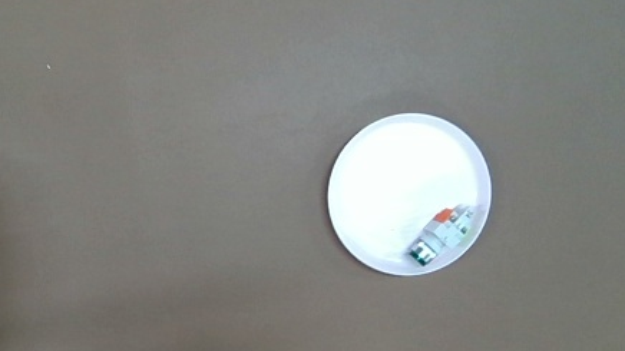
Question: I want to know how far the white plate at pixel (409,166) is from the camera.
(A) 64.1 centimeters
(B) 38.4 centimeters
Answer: (A) 64.1 centimeters

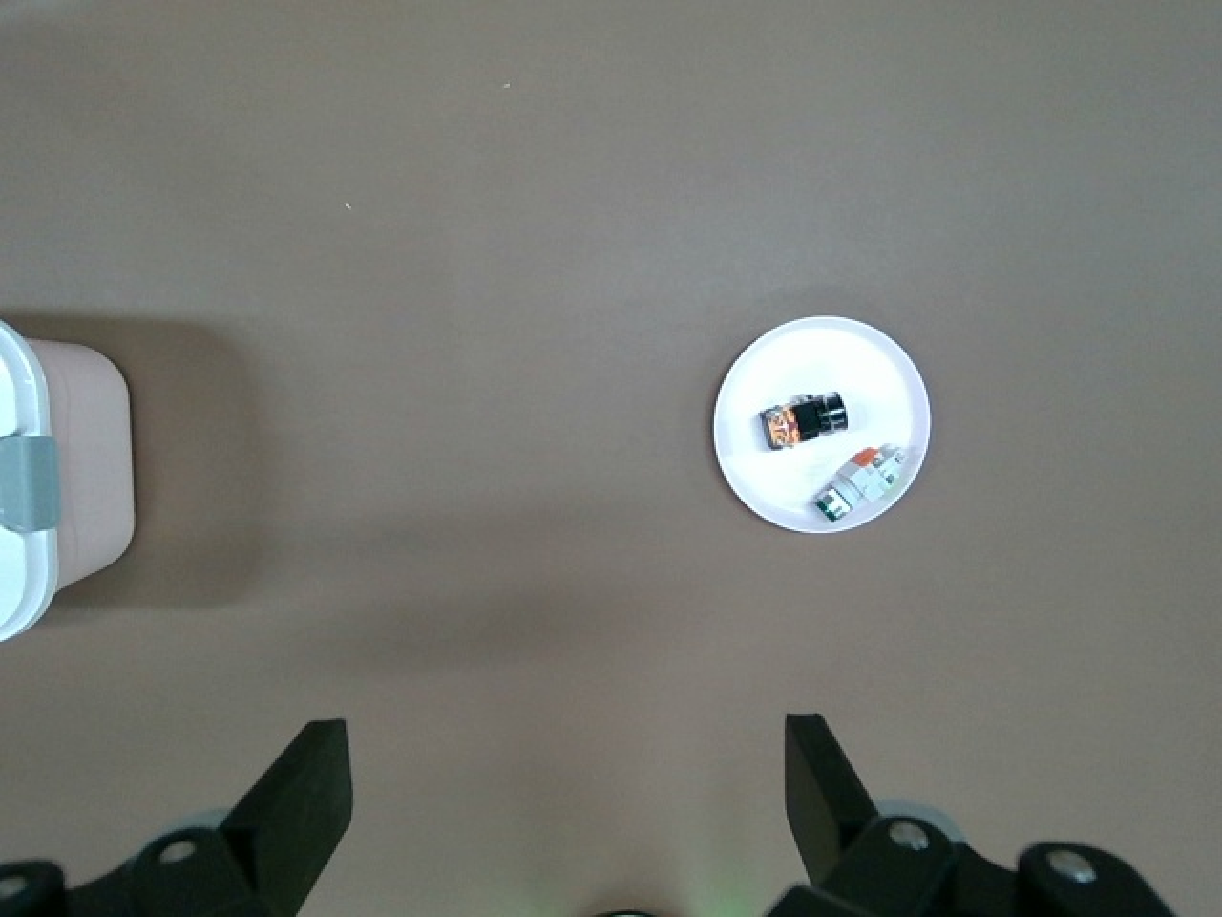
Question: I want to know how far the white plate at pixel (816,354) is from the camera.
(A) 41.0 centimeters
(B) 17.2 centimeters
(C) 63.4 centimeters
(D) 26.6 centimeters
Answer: (C) 63.4 centimeters

